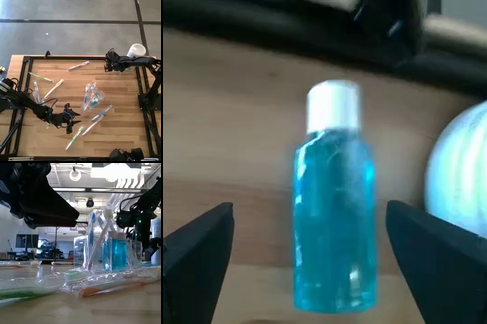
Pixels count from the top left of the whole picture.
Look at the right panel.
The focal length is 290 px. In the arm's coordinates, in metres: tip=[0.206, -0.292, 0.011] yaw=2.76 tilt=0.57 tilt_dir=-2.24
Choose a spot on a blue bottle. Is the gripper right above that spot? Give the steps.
Blue bottle: pixel (334, 225)
Going straight down, the gripper lands at: (315, 211)
Offset right in the picture ~ 0.005 m
Offset up in the picture ~ -0.005 m
Picture right, in the arm's axes = (cos(yaw), sin(yaw)) = (cos(2.76), sin(2.76)) = (-0.928, 0.372)
Picture up, in the arm's axes = (-sin(yaw), cos(yaw)) = (-0.372, -0.928)
Move = offset right * picture right + offset up * picture up = 0.005 * (-0.928, 0.372) + (-0.005) * (-0.372, -0.928) = (-0.003, 0.007) m
New position = tip + move = (0.206, -0.292) + (-0.003, 0.007) = (0.203, -0.285) m
Length of the move = sqrt((-0.003)**2 + 0.007**2) = 0.008 m
Lined up (within 0.02 m)? 0.008 < 0.02, so yes
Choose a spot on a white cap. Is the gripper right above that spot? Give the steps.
White cap: pixel (334, 106)
Going straight down, the gripper lands at: (315, 211)
Offset right in the picture ~ 0.004 m
Offset up in the picture ~ 0.038 m
Picture right, in the arm's axes = (cos(yaw), sin(yaw)) = (cos(2.76), sin(2.76)) = (-0.928, 0.372)
Picture up, in the arm's axes = (-sin(yaw), cos(yaw)) = (-0.372, -0.928)
Move = offset right * picture right + offset up * picture up = 0.004 * (-0.928, 0.372) + 0.038 * (-0.372, -0.928) = (-0.018, -0.034) m
New position = tip + move = (0.206, -0.292) + (-0.018, -0.034) = (0.188, -0.326) m
Length of the move = sqrt((-0.018)**2 + (-0.034)**2) = 0.038 m
Lined up (within 0.02 m)? 0.038 >= 0.02, so no
